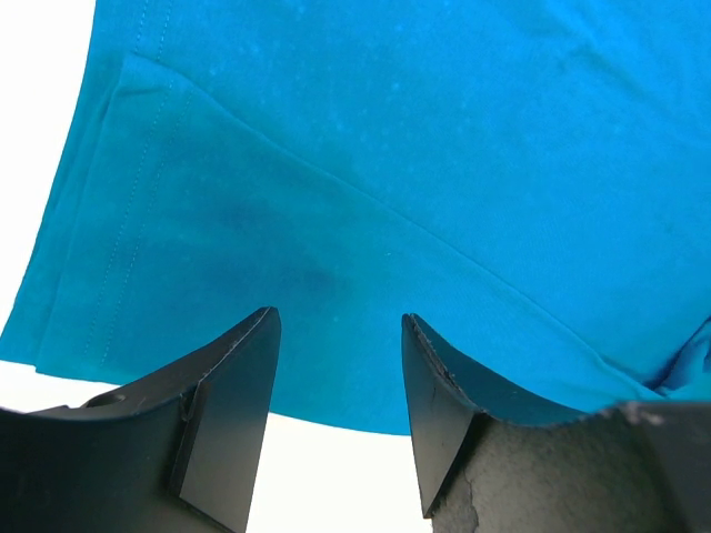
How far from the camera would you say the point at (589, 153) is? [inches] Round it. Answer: 9 in
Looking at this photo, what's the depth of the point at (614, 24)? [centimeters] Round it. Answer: 22 cm
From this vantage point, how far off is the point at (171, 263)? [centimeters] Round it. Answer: 17 cm
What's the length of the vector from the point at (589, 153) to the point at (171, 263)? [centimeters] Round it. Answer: 22 cm
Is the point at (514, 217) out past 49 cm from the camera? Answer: no
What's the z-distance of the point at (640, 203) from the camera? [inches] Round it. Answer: 11 in
